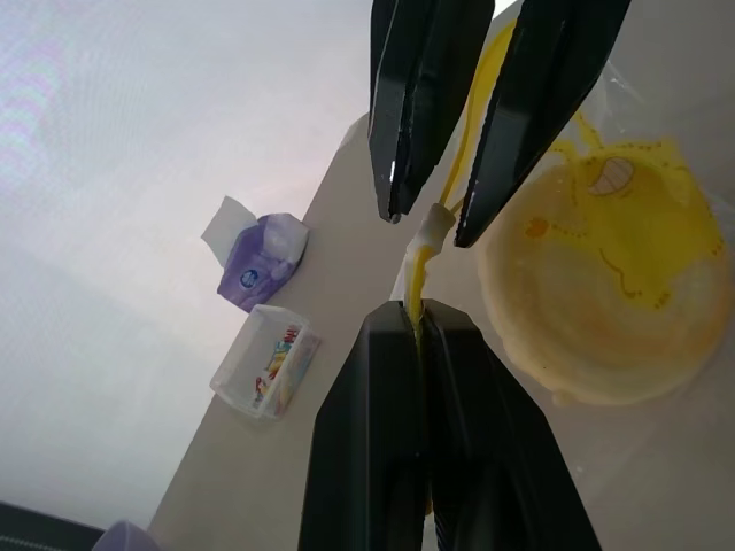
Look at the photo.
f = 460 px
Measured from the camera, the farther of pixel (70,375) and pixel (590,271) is pixel (70,375).
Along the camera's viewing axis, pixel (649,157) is 15.1 centimetres out.
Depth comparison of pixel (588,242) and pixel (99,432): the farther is pixel (99,432).
